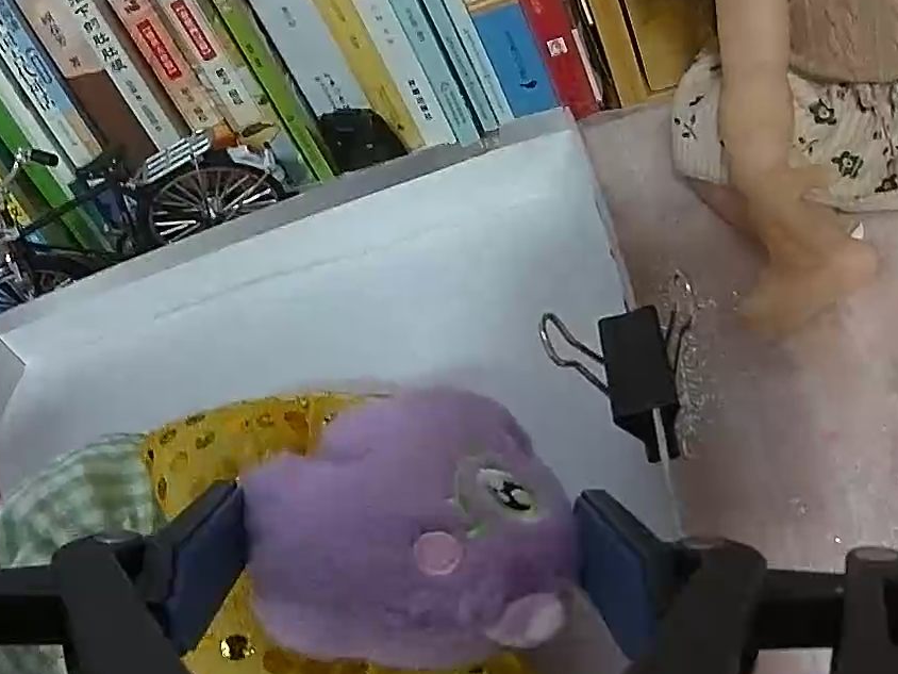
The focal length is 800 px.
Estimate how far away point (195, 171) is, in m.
0.332
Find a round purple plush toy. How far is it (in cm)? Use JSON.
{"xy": [420, 542], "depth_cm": 12.3}
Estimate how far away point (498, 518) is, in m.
0.124
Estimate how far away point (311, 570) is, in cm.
12.3
